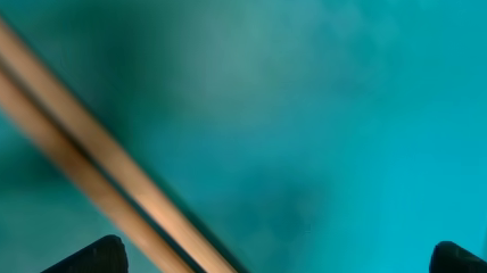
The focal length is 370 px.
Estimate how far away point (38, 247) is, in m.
0.118
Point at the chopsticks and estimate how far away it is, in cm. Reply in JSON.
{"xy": [50, 148], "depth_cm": 11.6}
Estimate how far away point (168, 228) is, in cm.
13.0
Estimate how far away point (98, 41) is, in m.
0.116
